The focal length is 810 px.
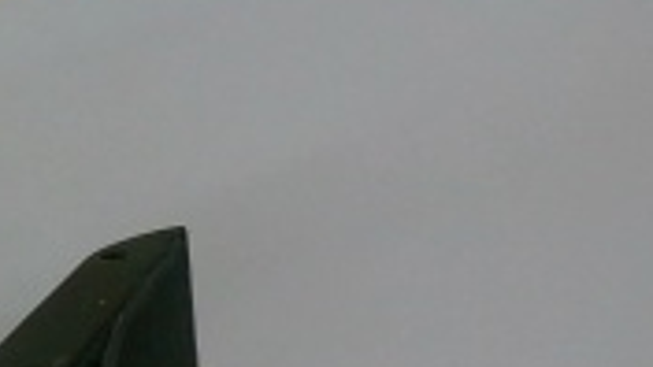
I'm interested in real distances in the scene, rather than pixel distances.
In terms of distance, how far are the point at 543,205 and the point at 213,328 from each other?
0.134 meters

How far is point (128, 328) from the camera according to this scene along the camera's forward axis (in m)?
0.080

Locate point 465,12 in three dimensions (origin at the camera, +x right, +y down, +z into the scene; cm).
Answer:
(6.1, -7.3, 35.3)

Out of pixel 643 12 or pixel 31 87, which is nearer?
pixel 31 87

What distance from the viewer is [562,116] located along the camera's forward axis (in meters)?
0.331

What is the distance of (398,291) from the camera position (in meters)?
0.279

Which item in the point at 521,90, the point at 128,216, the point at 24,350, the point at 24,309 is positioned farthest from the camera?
the point at 521,90

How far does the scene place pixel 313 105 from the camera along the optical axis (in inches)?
12.44

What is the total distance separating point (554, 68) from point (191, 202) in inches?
6.51

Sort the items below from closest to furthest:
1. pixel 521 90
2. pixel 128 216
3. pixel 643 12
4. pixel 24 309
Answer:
pixel 24 309
pixel 128 216
pixel 521 90
pixel 643 12

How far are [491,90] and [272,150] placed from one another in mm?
96

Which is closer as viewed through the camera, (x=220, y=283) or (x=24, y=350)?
(x=24, y=350)

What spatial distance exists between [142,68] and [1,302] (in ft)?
0.337

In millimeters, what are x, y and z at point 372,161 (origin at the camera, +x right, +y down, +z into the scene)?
(18, -8, 306)

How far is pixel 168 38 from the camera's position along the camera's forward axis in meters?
0.323

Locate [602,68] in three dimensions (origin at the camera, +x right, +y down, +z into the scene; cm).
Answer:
(12.1, -5.0, 35.0)

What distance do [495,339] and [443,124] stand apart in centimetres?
9.1

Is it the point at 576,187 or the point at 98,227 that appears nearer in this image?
the point at 98,227

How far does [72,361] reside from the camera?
71mm

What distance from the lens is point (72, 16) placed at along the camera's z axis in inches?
12.67

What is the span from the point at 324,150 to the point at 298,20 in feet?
0.207

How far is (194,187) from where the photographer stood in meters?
0.290

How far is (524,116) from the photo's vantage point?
328mm
